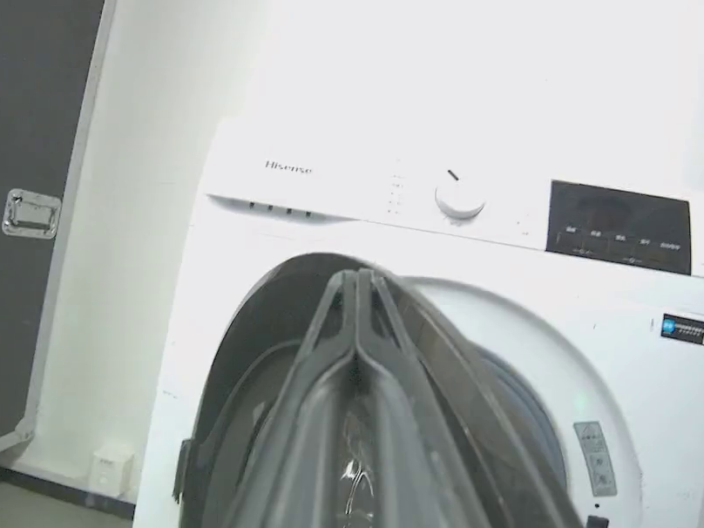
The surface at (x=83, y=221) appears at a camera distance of 109.4cm.
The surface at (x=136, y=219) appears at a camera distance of 107.5cm.
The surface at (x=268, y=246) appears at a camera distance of 48.1cm.
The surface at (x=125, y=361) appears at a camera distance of 107.5cm.
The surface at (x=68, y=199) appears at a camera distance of 108.6cm.
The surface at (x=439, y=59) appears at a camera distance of 95.8cm.
